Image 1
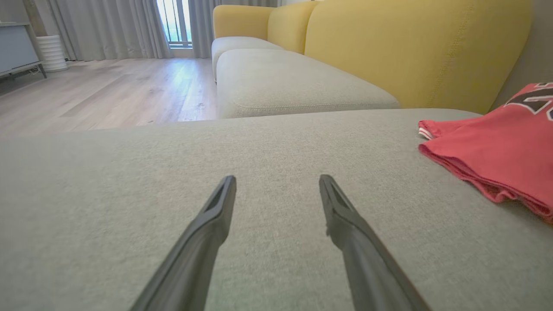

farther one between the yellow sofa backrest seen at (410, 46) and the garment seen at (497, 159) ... The yellow sofa backrest
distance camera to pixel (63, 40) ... 265 cm
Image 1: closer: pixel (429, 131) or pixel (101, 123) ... Pixel (429, 131)
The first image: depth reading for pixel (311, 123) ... 34 cm
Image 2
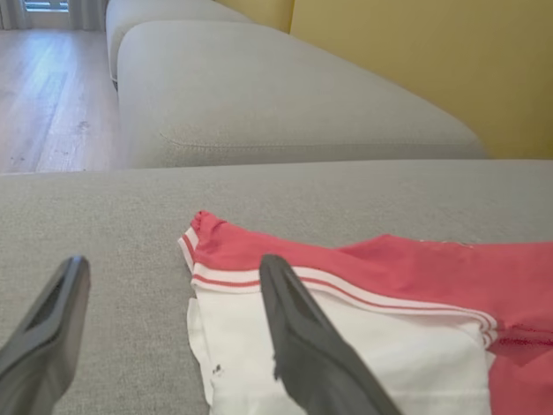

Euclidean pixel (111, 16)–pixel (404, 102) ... 160 cm
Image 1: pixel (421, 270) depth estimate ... 14 cm
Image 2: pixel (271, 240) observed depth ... 28 cm
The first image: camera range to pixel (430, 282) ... 14 cm
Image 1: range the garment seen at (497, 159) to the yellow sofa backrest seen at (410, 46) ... 60 cm
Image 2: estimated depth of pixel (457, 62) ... 90 cm
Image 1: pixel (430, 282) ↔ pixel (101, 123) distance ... 155 cm
